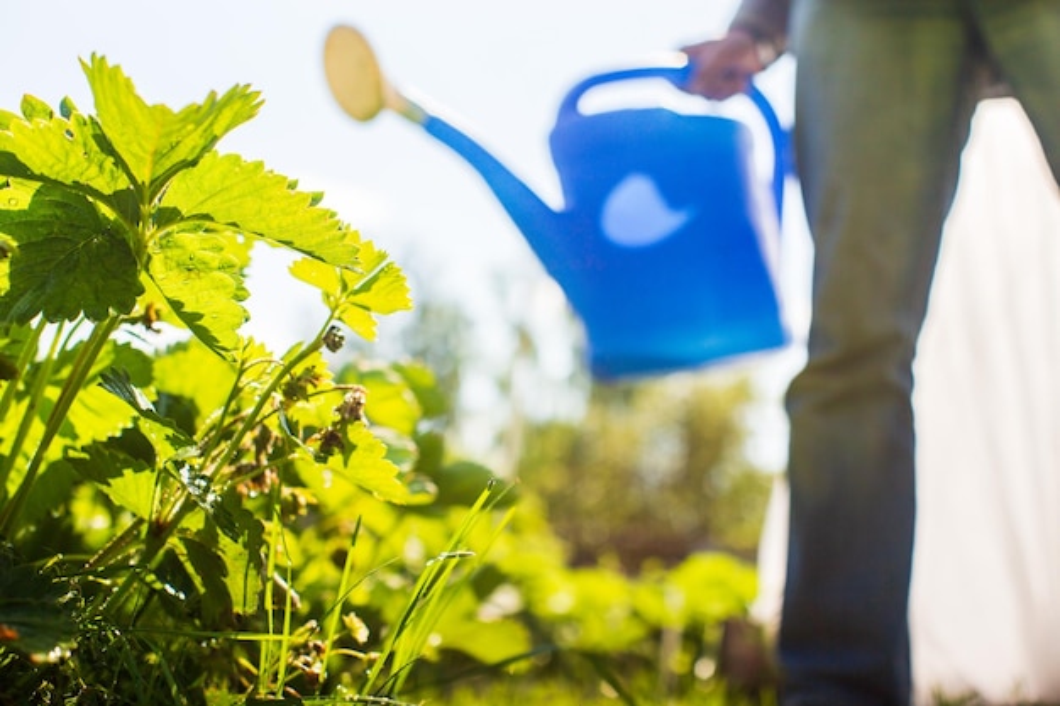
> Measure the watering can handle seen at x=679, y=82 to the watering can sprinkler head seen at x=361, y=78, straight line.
The distance is about 39cm.
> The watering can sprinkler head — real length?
About 13cm.
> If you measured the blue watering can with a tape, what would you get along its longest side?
I make the blue watering can about 59cm.
